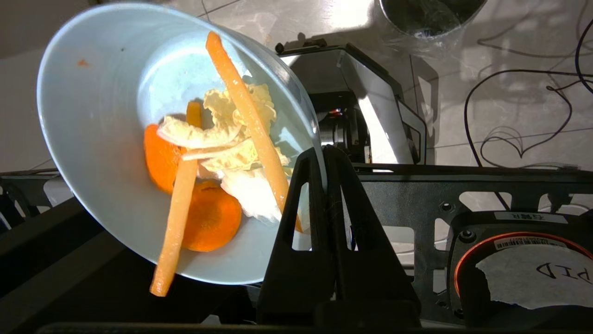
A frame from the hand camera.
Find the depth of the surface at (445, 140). approximately 100.9 centimeters
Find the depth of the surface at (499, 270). approximately 18.7 centimeters
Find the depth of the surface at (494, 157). approximately 98.2 centimeters
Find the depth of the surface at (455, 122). approximately 96.8 centimeters
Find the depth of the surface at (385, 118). approximately 80.7 centimeters
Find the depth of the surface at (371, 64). approximately 78.7 centimeters
